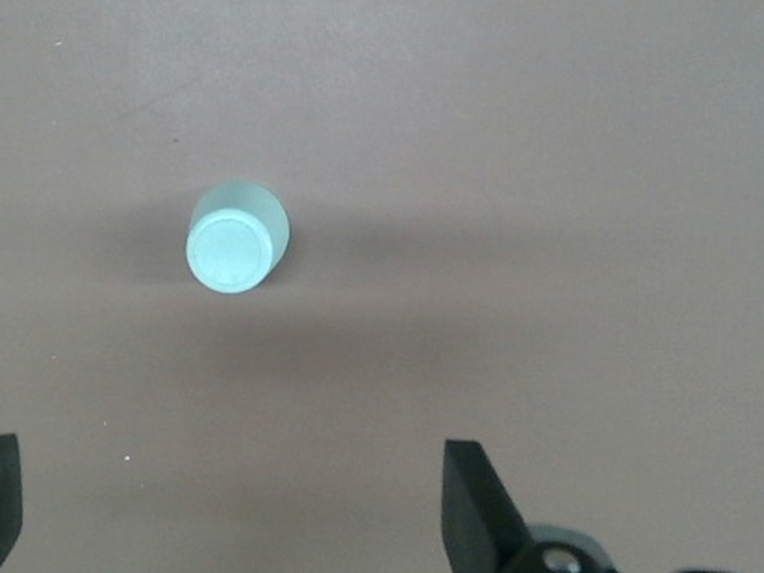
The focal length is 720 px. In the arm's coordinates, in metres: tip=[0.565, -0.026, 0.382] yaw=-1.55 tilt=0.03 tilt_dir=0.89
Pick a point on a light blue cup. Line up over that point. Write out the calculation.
Light blue cup: at (238, 238)
Going straight down, the gripper lands at: (278, 239)
Error right in the image: about -0.025 m
Error up in the image: about 0.005 m
Image right, in the arm's axes = (cos(yaw), sin(yaw)) = (cos(-1.55), sin(-1.55)) = (0.021, -1.000)
Image up, in the arm's axes = (-sin(yaw), cos(yaw)) = (1.000, 0.021)
Move = error right * image right + error up * image up = -0.025 * (0.021, -1.000) + 0.005 * (1.000, 0.021) = (0.004, 0.025) m
Target = tip + move = (0.565, -0.026) + (0.004, 0.025) = (0.569, -0.001) m
Distance to move = sqrt(0.004^2 + 0.025^2) = 0.025 m
Already lined up (within 0.02 m)? 0.025 >= 0.02, so no
